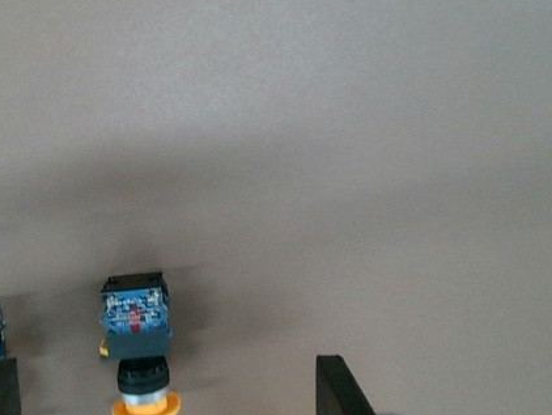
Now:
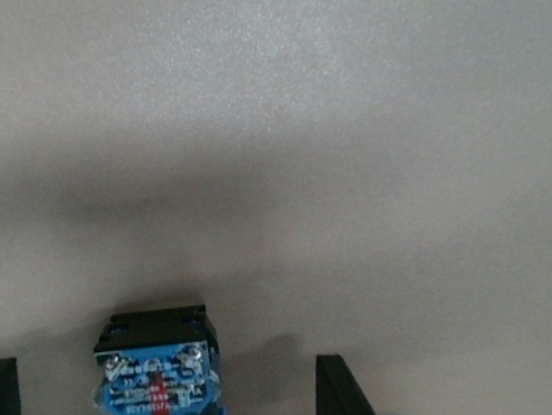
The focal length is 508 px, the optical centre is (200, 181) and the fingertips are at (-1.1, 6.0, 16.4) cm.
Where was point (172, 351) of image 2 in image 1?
[142, 293]
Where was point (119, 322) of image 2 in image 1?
[113, 280]
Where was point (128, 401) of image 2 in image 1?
[118, 319]
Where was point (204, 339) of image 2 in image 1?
[160, 287]
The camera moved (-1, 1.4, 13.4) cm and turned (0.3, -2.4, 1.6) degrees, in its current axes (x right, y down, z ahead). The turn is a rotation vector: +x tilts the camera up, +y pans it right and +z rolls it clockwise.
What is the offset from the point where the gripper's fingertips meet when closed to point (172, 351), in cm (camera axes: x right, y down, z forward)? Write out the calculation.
Match in image 1: (142, 293)
Lens distortion: small
Corrected for the turn = (142, 293) rotated by (-0.3, 2.4, -1.6) degrees = (167, 297)
Disparity in y = 297 - 351 = -54 px
Pixels from centre = 297 - 181 = 116 px
Depth = (focal length * move down - pixels from centre * move ahead) / disparity = (508 * 1.4 - 116 * 13.4) / (-54) = (711.2 - 1554.4) / (-54) = -843.2 / (-54) = 15.6 cm
Right of the camera = (x - centre x) * depth / focal length = (172 - 200) * 15.6 / 508 = -0.9 cm
Down from the camera = (y - centre y) * depth / focal length = (351 - 181) * 15.6 / 508 = 5.2 cm
From the fingertips = (right, down, depth) - fingertips = (-0.9, 5.2, 15.6) - (-1.1, 6.0, 16.4) = (0.2, -0.8, -0.8) cm
If I closed now, would that point be between the fingertips? yes
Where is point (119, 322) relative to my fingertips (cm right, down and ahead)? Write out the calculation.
Match in image 1: (113, 280)
Lens distortion: small
Corrected for the turn = (113, 280) rotated by (-0.3, 2.4, -1.6) degrees = (137, 284)
Disparity in y = 284 - 322 = -38 px
Pixels from centre = 284 - 181 = 103 px
Depth = (focal length * move down - pixels from centre * move ahead) / disparity = (508 * 1.4 - 103 * 13.4) / (-38) = (711.2 - 1380.2) / (-38) = -669 / (-38) = 17.6 cm
Right of the camera = (x - centre x) * depth / focal length = (119 - 200) * 17.6 / 508 = -2.8 cm
Down from the camera = (y - centre y) * depth / focal length = (322 - 181) * 17.6 / 508 = 4.9 cm
From the fingertips = (right, down, depth) - fingertips = (-2.8, 4.9, 17.6) - (-1.1, 6.0, 16.4) = (-1.7, -1.1, 1.2) cm
If I closed now, would that point be between the fingertips? maybe
